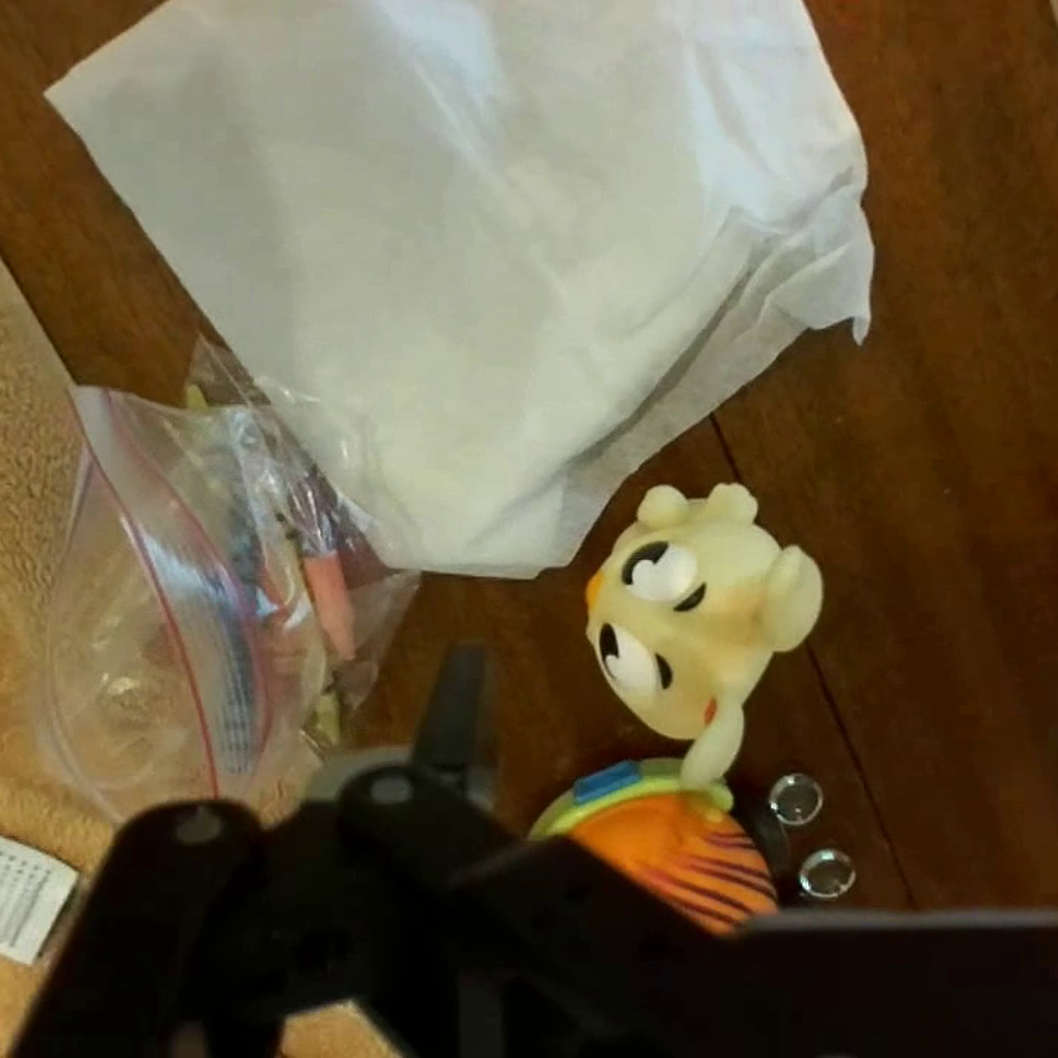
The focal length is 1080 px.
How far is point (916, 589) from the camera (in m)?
0.365
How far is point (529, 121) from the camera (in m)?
0.308
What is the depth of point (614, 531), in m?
0.352
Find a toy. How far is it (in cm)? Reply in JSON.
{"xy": [700, 592], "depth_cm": 26.1}
